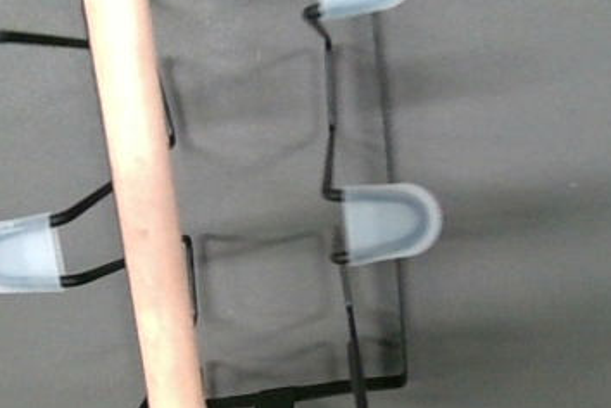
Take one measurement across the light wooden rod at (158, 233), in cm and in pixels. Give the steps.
Actual size ≈ 1.2 cm
Edges: (124, 238), (180, 230)
Size in pixels = √((180 - 124)² + (238 - 230)²) = 57 px
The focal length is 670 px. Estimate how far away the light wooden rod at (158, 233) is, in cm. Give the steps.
Depth = focal length × actual size / size in pixels = 670 × 1.2 / 57 = 14.1 cm
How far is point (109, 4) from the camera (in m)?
0.133
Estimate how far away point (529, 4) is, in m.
0.307
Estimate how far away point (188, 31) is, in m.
0.313
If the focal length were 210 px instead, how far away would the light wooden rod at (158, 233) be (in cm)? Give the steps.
Depth = focal length × actual size / size in pixels = 210 × 1.2 / 57 = 4.4 cm
